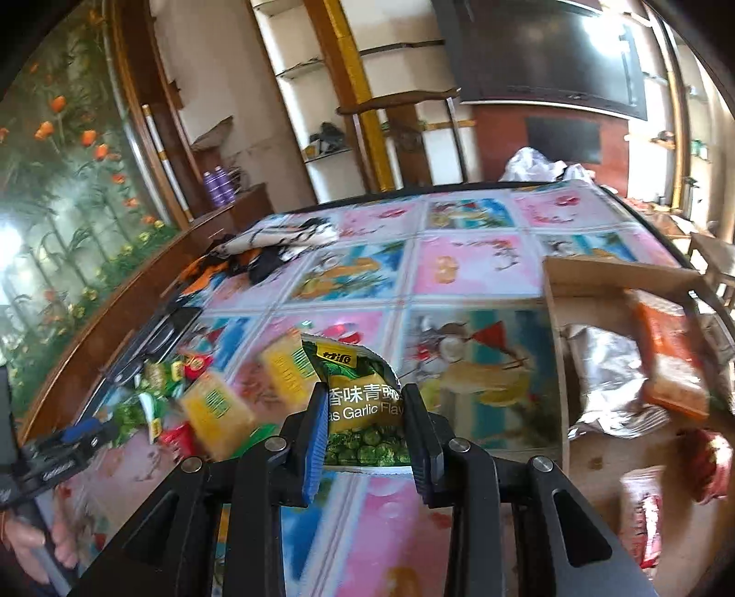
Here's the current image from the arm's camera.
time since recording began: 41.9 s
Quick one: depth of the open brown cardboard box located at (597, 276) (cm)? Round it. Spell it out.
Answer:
Eighteen centimetres
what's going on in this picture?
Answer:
a black gripper is holding a green snack packet over a table with a colorful patterned cover, with more packets on the left and an open cardboard box of packets on the right.
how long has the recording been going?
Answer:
it's been going for 41.9 seconds.
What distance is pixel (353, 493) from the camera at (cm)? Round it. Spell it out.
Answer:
Fourteen centimetres
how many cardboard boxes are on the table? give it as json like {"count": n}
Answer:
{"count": 1}
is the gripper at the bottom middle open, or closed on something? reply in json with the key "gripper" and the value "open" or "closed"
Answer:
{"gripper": "closed"}
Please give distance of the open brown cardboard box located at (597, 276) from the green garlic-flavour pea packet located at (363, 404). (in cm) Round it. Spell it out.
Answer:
Twenty-three centimetres
